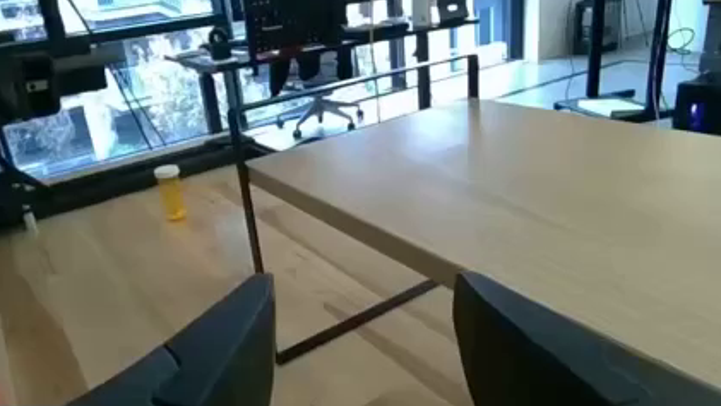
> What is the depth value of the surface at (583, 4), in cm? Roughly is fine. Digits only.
464
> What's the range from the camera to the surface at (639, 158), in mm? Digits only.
281
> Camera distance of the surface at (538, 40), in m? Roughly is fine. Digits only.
4.63
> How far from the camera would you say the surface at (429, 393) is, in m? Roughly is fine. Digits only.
0.35
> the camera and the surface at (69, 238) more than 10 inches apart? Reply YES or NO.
YES
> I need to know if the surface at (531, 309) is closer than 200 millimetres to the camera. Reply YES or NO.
YES
